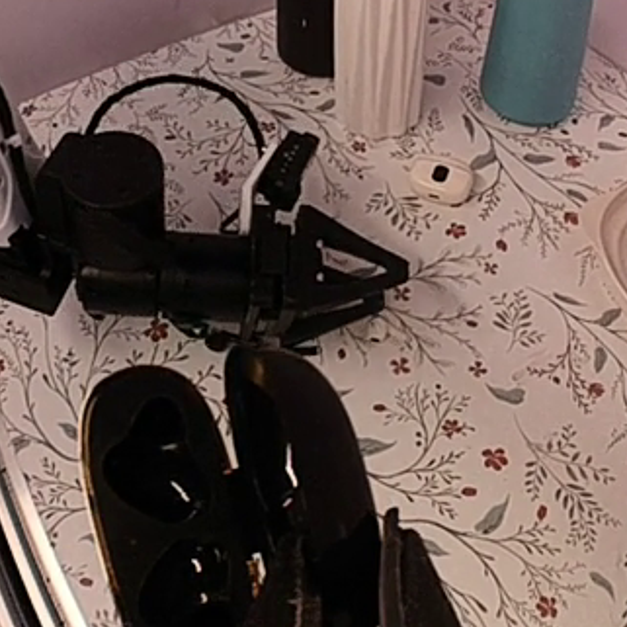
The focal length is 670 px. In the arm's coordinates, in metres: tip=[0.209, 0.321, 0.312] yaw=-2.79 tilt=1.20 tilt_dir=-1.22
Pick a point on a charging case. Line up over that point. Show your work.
Charging case: pixel (186, 518)
Where the gripper would land: (351, 557)
Gap right in the picture ≈ -0.025 m
Gap up in the picture ≈ 0.005 m
Picture right, in the arm's axes = (cos(yaw), sin(yaw)) = (cos(-2.79), sin(-2.79)) = (-0.939, -0.344)
Picture up, in the arm's axes = (-sin(yaw), cos(yaw)) = (0.344, -0.939)
Move = gap right * picture right + gap up * picture up = -0.025 * (-0.939, -0.344) + 0.005 * (0.344, -0.939) = (0.025, 0.004) m
Goal = tip + move = (0.209, 0.321) + (0.025, 0.004) = (0.234, 0.325) m
Distance to move = sqrt(0.025^2 + 0.004^2) = 0.025 m
Lined up to begin with (within 0.02 m)? 0.025 >= 0.02, so no
